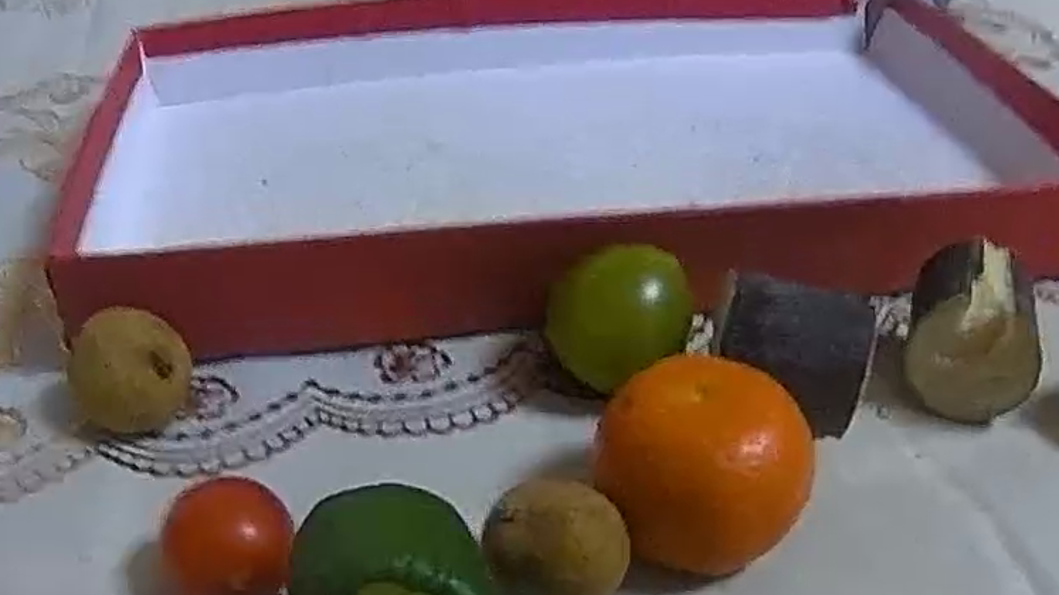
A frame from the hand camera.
To get the brownish-yellow fruit located at (124, 370) over to the red box located at (391, 166), would it have to go right or left in the image?
=> right
With the red tomato located at (226, 537) as the goal, is the required motion of the orange located at (706, 446) to the left or to the right in the image?
=> left
Is the brownish-yellow fruit located at (124, 370) narrow enough to go between the gripper's fingers at their full opening of 6 cm?
=> yes
depth check: moving the red tomato located at (226, 537) to the red box located at (391, 166), does it go closer to the camera or farther from it?
=> farther
is the brownish-yellow fruit located at (124, 370) farther from the camera than the red box located at (391, 166) or closer? one word please
=> closer
Is the red box located at (391, 166) at a smaller or larger distance from the camera than the orange located at (706, 446)? Say closer or farther.
=> farther
